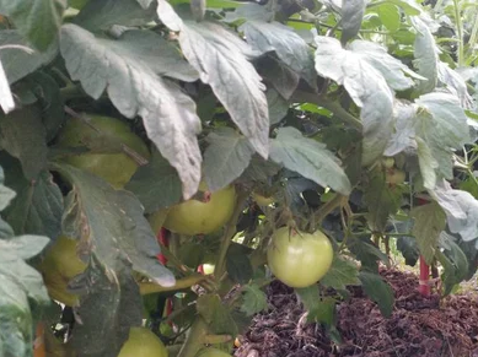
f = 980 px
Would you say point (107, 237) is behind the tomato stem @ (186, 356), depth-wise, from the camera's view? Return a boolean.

False

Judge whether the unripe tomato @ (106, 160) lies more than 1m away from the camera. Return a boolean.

False

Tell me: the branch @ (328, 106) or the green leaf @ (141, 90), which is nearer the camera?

The green leaf

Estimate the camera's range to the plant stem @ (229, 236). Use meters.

1.00m

